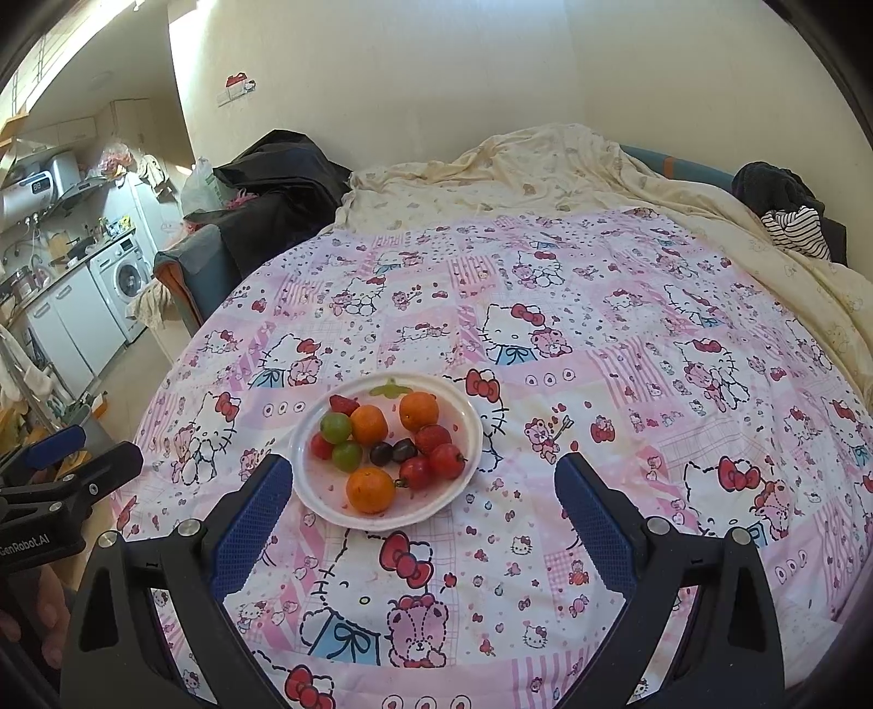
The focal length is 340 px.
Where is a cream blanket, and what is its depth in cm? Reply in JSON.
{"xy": [546, 170], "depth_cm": 116.0}
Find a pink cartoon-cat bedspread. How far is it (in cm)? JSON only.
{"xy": [604, 336], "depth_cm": 39.5}
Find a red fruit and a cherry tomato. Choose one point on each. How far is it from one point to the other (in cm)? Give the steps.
Red fruit: at (447, 461), depth ~ 28.7 cm
Cherry tomato: at (416, 473), depth ~ 29.6 cm
Difference in the image plane ~ 3.1 cm
Depth difference = 29.6 - 28.7 = 0.9 cm
Straight-line distance = sqrt(difference in the image plane**2 + depth difference**2) = sqrt(3.1**2 + 0.9**2) = 3.2 cm
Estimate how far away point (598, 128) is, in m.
1.207
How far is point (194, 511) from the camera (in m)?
0.264
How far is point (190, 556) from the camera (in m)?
0.054
